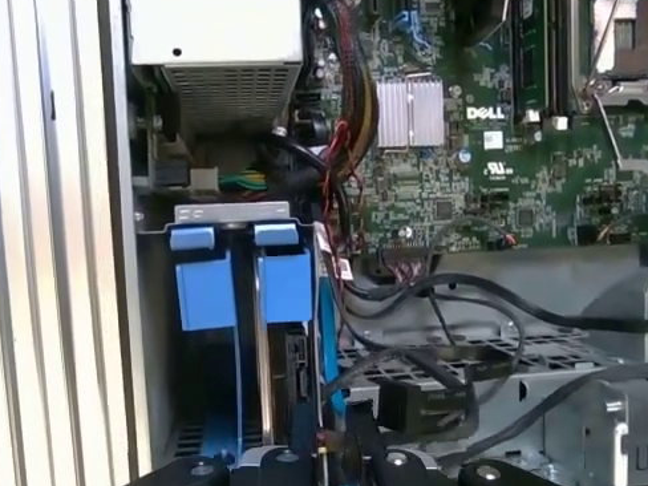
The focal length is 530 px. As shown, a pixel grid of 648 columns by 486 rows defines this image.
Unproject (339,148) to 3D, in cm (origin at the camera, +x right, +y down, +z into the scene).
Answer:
(0.8, -5.1, 28.4)

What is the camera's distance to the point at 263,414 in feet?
0.70

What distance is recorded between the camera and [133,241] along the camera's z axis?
0.611 ft

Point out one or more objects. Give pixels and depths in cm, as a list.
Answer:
- disk (262, 349): 21.1 cm

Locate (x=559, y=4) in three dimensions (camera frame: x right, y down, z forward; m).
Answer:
(0.153, -0.155, 0.357)

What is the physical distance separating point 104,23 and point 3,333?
23.9 centimetres

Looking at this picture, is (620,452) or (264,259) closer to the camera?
(264,259)

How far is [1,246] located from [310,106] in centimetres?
21.8

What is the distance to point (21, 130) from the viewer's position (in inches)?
12.86

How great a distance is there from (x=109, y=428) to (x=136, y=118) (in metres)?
0.23

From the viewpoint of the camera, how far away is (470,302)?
376mm

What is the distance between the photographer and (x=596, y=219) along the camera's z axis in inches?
15.00

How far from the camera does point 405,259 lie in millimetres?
351

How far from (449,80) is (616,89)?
11.7 cm

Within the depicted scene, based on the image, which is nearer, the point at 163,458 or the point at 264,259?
the point at 264,259

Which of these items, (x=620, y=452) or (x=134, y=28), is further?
(x=620, y=452)

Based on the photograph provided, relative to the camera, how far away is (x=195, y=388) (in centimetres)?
33.5

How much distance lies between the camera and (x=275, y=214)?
20.3 centimetres
